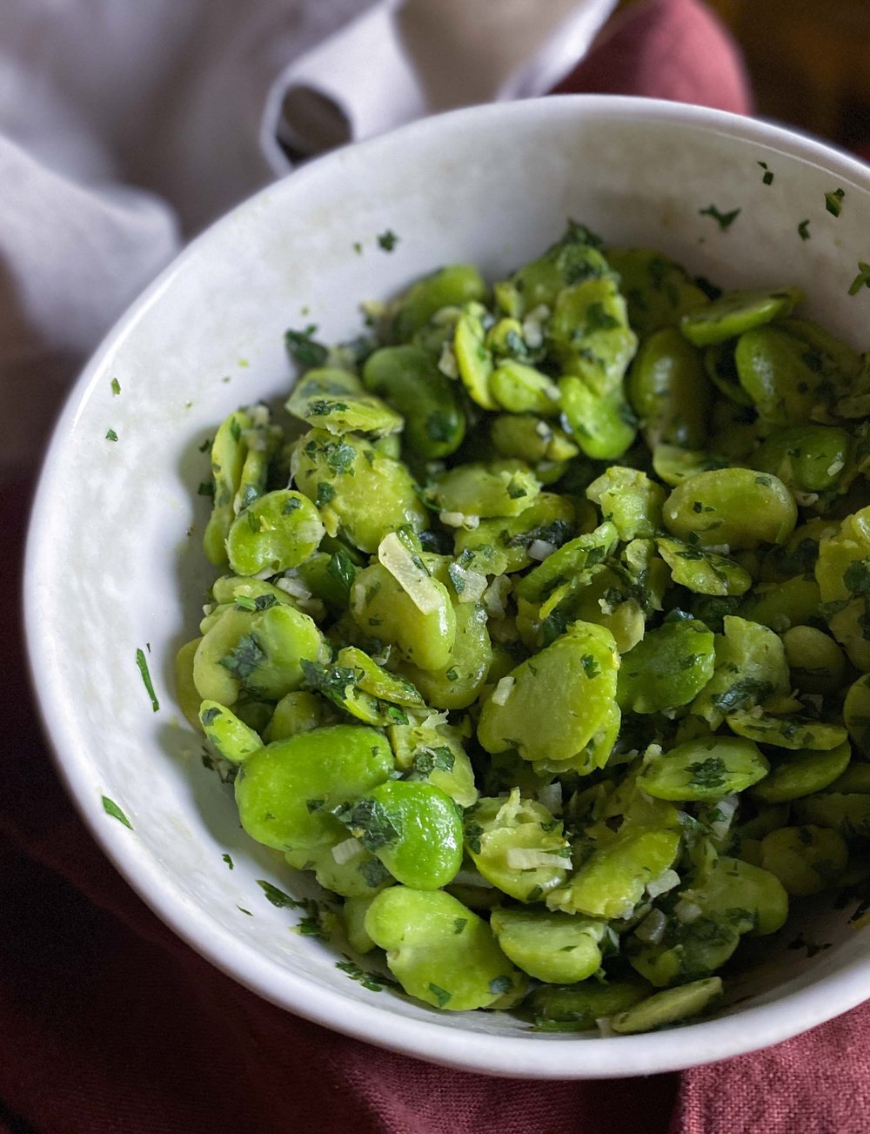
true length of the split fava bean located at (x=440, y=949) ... 2.2 cm.
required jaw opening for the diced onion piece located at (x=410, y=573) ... 0.4 cm.
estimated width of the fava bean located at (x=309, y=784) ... 1.5 cm.
